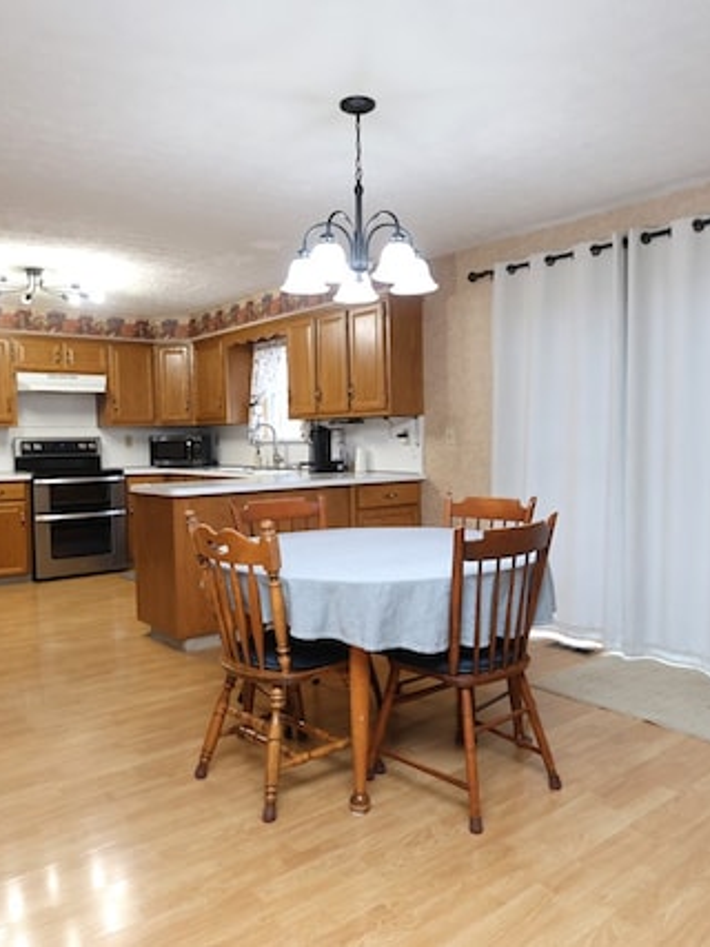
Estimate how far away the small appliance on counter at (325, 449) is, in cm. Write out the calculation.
Edge pixels: (326, 425), (326, 472)
Actual span ≈ 33.8 cm
Span in the image = 472 - 425 = 47 px
Focal length ≈ 760 px
Distance from the camera = focal length · actual span / span in the image = 760 · 33.8 / 47 = 546.6 cm
